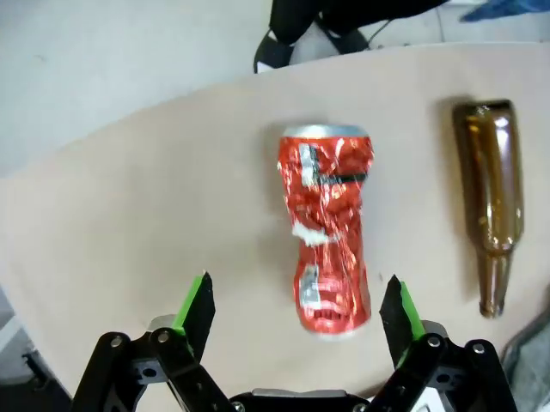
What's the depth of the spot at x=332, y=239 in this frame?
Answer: 17.5 cm.
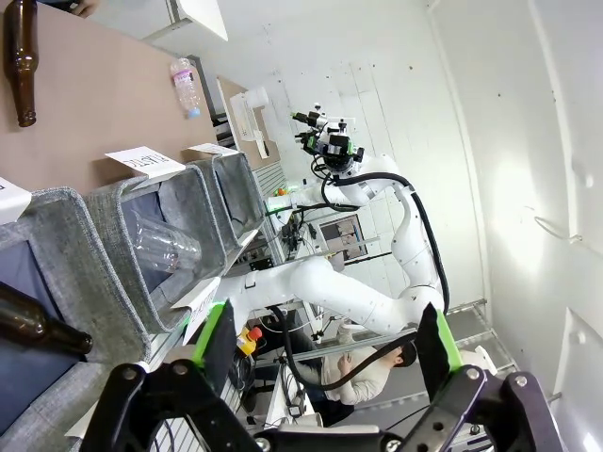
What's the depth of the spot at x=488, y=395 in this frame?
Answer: 8.6 cm.
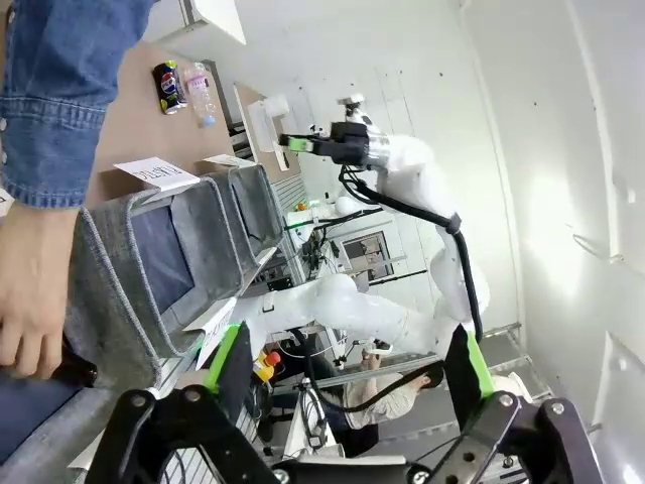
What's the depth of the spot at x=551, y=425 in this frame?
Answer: 7.8 cm.
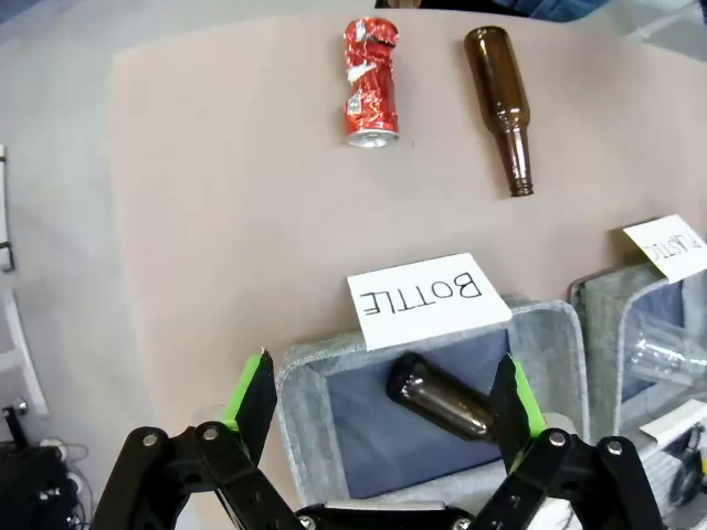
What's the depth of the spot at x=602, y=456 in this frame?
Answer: 8.8 cm.
